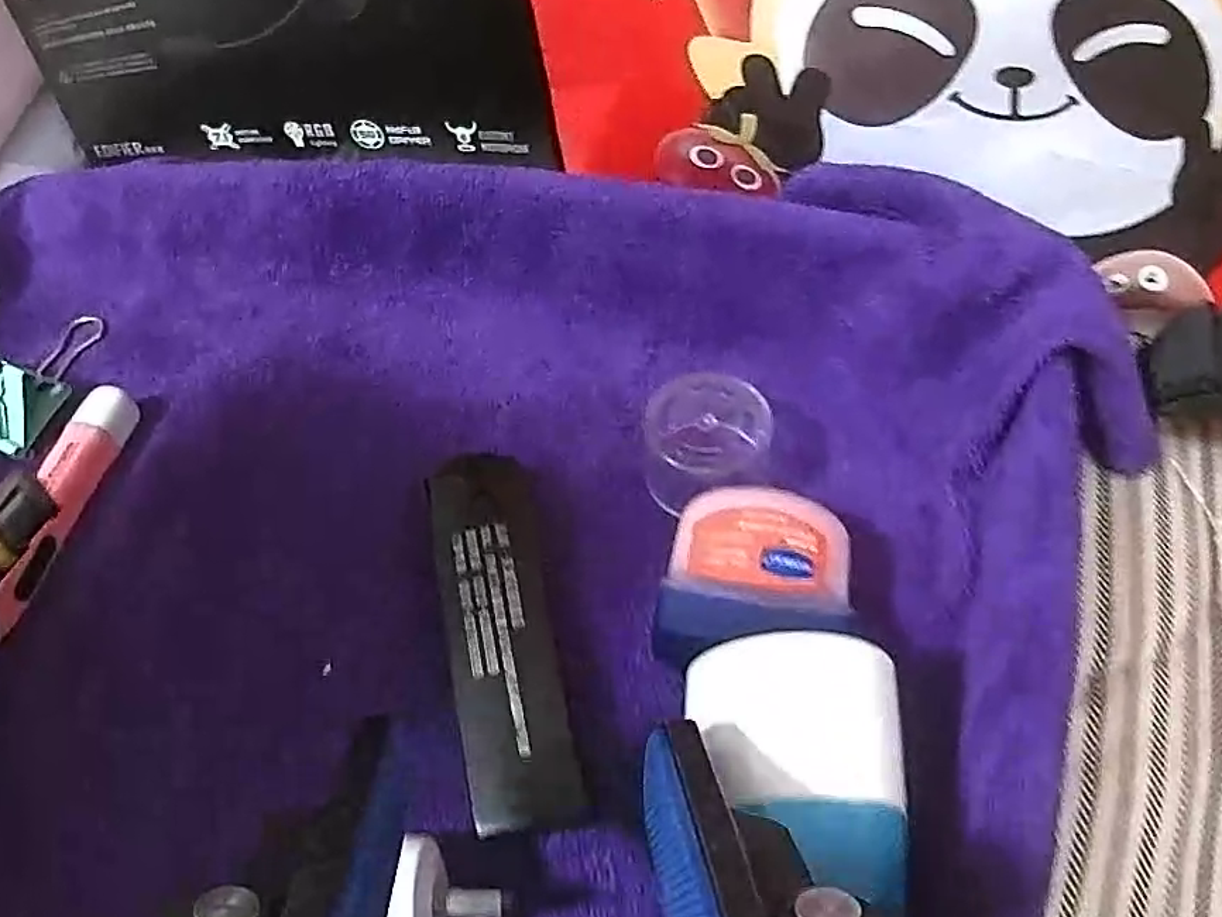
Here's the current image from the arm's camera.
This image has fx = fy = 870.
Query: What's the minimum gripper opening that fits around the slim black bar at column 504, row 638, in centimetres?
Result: I'd put it at 2.0 centimetres.
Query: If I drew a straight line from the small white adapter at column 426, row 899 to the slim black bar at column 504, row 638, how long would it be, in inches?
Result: Somewhere around 2.0 inches.
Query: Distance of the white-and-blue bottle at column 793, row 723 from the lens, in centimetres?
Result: About 11.9 centimetres from the camera.
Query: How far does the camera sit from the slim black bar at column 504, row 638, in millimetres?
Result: 159 millimetres or so.
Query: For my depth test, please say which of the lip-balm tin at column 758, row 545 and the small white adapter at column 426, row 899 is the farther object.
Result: The lip-balm tin is the more distant one.
